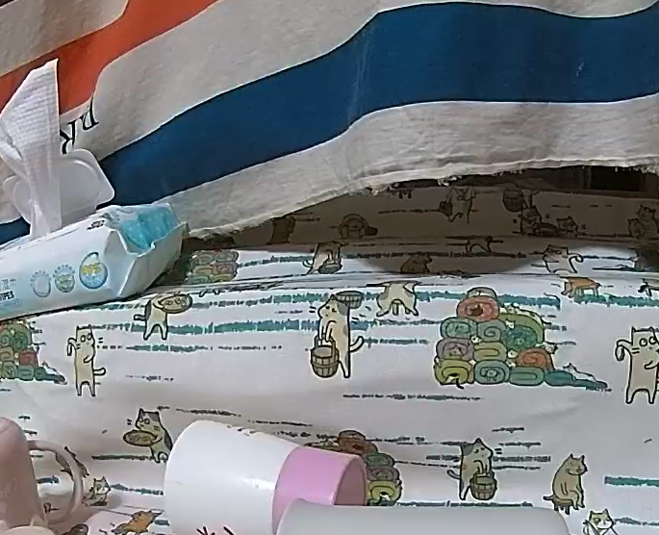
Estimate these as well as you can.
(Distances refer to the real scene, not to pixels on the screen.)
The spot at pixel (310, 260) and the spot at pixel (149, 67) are 22.2 cm apart.
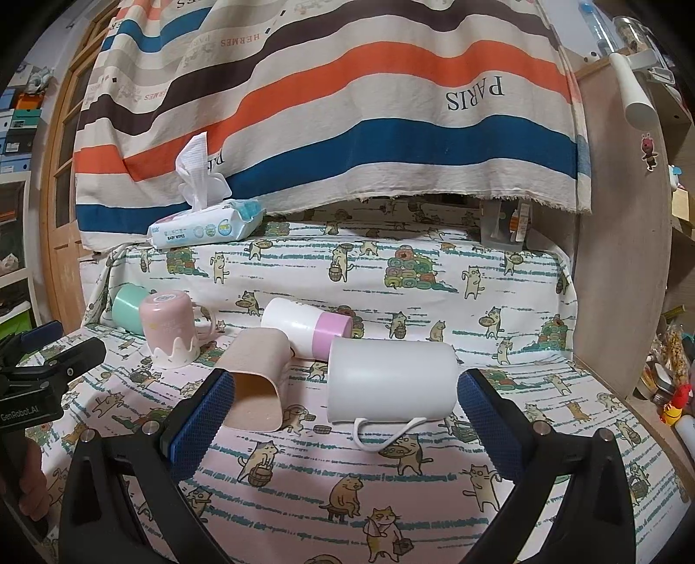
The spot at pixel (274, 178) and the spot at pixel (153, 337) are 32.3 cm apart.
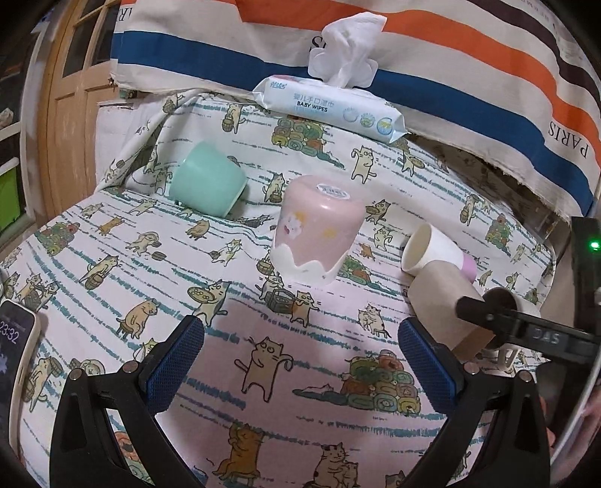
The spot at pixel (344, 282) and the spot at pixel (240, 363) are 15.3 cm apart.
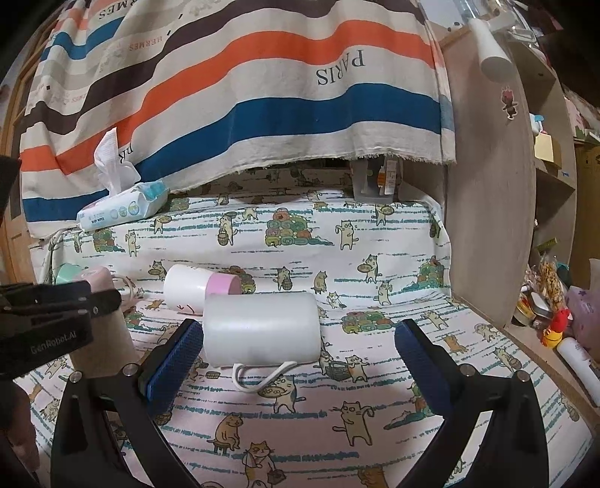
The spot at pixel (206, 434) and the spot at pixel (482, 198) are 47.1 cm apart.
